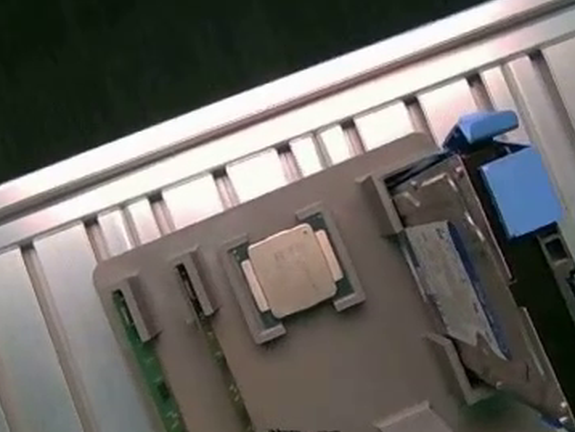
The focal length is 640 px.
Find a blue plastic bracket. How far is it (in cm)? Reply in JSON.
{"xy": [517, 191], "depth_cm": 20.6}
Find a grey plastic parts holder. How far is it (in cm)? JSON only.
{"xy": [367, 368], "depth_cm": 35.1}
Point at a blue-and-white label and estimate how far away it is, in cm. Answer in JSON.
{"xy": [463, 280], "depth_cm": 25.9}
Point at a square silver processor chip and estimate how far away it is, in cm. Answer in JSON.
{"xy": [294, 268], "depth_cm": 34.2}
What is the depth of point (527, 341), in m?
0.22
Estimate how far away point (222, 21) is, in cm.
122.7
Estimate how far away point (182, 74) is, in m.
1.22
